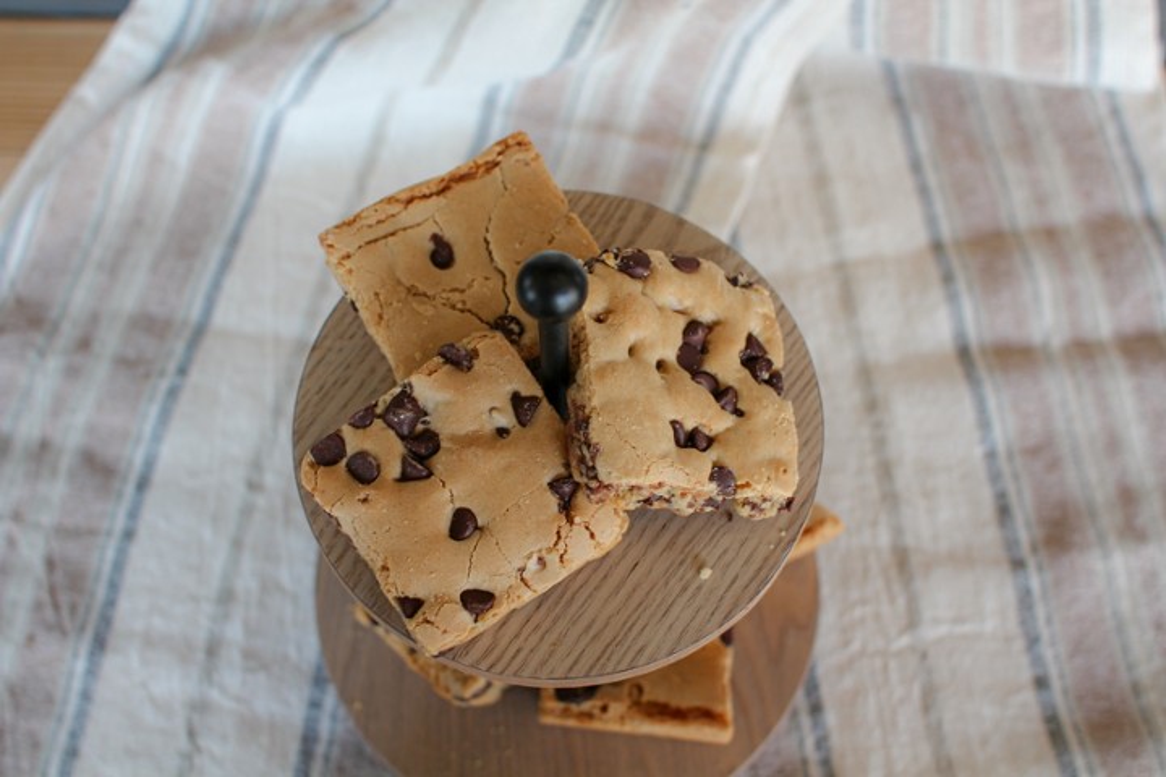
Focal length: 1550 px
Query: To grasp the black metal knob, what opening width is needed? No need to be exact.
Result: about 2 cm
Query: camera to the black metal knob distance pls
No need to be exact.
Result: about 50 cm
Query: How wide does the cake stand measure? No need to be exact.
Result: about 21 cm
